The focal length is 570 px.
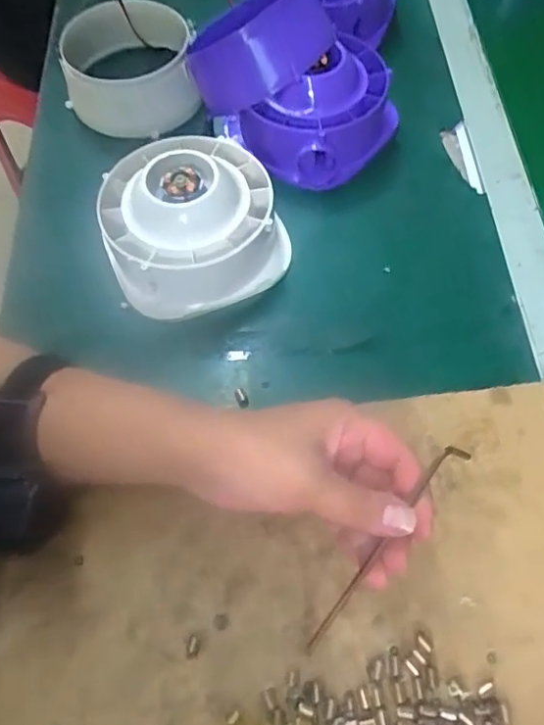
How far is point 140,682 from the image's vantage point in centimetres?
32.3

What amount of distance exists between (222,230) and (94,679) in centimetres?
29.7

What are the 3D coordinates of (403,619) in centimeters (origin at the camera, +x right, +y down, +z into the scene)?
(7.7, 15.1, 32.8)

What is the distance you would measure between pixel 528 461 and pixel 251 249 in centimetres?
25.6

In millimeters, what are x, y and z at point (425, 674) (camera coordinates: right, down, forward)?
(86, 175, 312)

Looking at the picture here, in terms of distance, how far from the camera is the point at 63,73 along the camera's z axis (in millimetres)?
533

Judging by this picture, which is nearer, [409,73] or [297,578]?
[297,578]

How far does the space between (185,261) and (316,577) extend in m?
0.23

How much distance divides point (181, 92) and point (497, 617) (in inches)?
19.00

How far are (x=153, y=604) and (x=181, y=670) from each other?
4.0cm

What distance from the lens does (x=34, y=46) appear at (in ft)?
3.07

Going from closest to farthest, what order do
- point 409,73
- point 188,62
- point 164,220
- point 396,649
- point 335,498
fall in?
1. point 335,498
2. point 396,649
3. point 164,220
4. point 188,62
5. point 409,73

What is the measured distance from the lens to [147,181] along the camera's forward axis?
0.41 meters

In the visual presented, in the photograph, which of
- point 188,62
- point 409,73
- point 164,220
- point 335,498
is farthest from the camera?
point 409,73

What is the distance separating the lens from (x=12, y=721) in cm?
32.1

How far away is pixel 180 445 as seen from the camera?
31.0 cm

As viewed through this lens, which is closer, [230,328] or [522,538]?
[522,538]

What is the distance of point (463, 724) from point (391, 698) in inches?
1.56

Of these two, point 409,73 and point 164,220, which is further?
point 409,73

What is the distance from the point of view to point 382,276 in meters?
0.44

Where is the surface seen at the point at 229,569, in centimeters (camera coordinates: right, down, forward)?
(-2.6, 12.7, 34.7)

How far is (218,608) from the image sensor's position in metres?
0.34

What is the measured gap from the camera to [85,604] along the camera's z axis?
337mm
